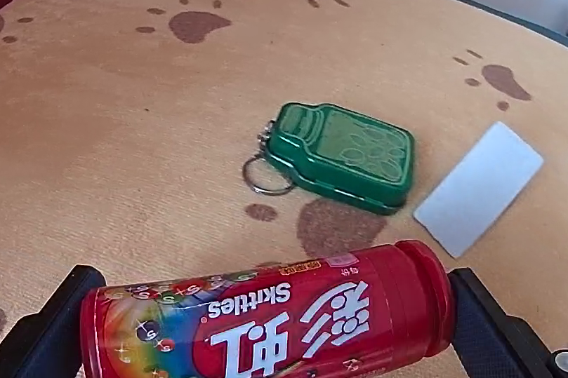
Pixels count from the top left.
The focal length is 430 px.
Estimate the actual length of the green tin located at [352, 156]. Give it in centimeters. Just the number.
6.4
Taking depth into account, what's the distance between the paw-print cloth located at [60, 128] and the green tin located at [352, 156] (centimeters)? Just the number.
13.7
